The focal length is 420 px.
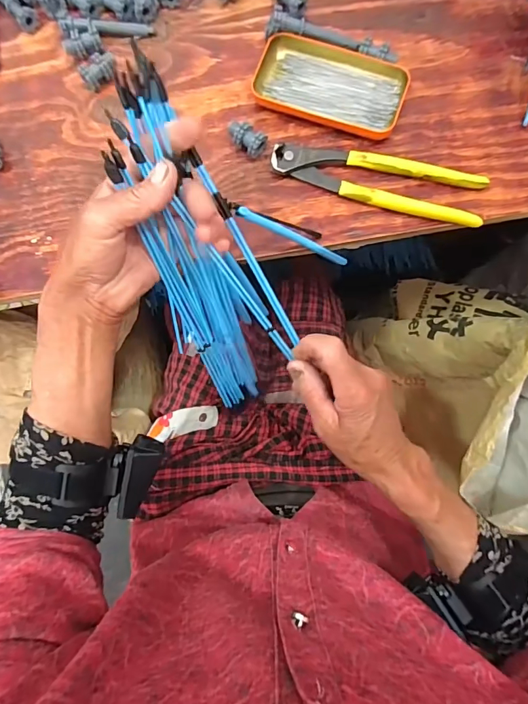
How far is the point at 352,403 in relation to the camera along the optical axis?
1.104ft

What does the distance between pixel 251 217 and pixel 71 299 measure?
15.2 centimetres

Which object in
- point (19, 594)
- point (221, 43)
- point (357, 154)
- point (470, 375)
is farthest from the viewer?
point (470, 375)

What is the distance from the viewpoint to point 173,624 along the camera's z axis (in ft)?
0.91

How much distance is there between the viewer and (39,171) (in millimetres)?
431

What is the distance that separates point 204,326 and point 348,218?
17.4cm

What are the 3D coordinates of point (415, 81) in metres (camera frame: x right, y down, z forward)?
(0.156, -0.277, 0.434)

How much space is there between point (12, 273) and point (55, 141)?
0.479 ft

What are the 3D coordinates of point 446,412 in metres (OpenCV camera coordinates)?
(0.357, 0.119, 0.829)

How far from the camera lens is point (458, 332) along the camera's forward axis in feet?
2.19

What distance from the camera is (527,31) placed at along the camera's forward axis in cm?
44.5

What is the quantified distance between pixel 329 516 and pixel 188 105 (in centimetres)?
46.4

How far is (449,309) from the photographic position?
32.73 inches

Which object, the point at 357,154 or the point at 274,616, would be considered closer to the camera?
the point at 274,616

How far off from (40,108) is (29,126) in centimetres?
2.3

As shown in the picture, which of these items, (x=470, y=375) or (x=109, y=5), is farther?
(x=470, y=375)

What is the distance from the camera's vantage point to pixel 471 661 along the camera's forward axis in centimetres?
27.7

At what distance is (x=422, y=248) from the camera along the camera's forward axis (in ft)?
3.19

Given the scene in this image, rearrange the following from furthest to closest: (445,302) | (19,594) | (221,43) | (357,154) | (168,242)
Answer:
(445,302) > (221,43) > (357,154) > (168,242) > (19,594)

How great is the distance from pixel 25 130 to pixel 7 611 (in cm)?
43.7

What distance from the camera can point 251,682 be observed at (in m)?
0.21

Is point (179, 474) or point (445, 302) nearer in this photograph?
point (179, 474)

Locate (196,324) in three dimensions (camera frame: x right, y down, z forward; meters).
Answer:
(-0.063, -0.025, 0.394)
